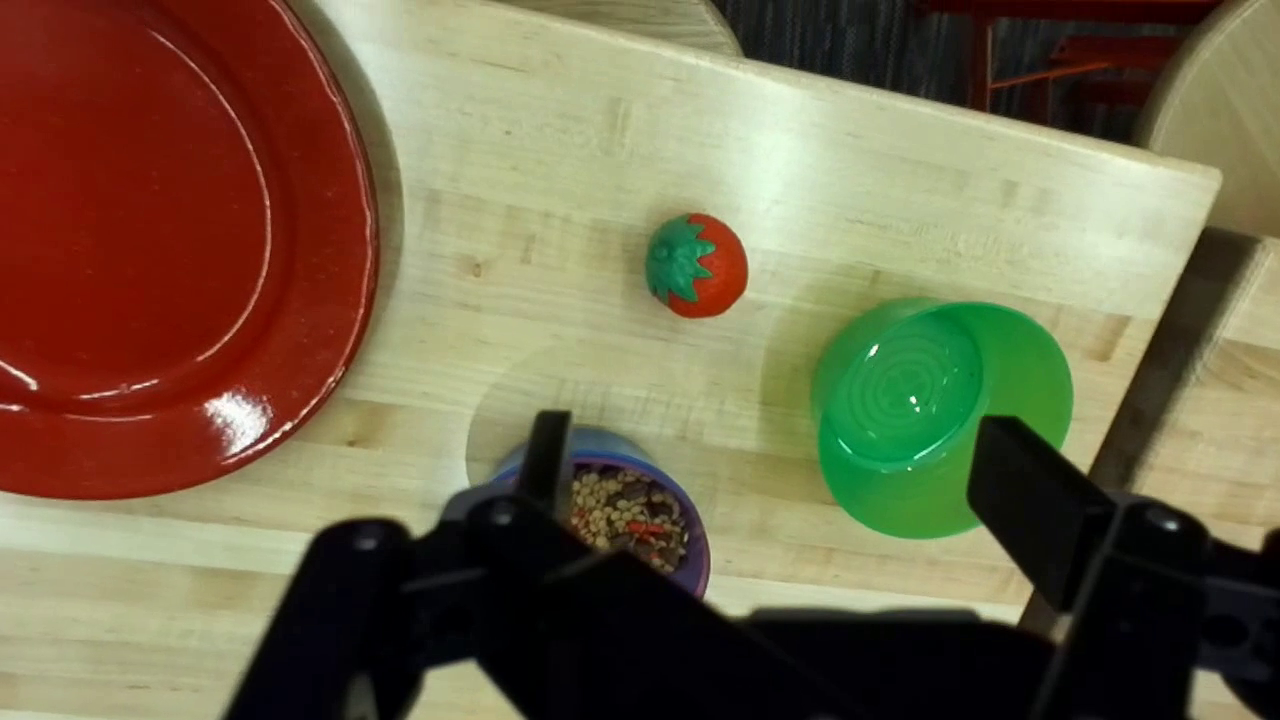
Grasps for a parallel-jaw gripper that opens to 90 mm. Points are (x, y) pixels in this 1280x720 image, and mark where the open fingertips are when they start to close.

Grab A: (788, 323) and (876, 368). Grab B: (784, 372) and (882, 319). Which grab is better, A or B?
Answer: A

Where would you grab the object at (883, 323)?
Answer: [[801, 301], [882, 368]]

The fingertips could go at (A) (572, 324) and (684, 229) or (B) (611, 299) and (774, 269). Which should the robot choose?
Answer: B

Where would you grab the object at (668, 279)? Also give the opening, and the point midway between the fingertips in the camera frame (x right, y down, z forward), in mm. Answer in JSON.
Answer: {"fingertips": [[630, 301], [750, 214]], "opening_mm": 65, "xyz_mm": [21, -45, 323]}

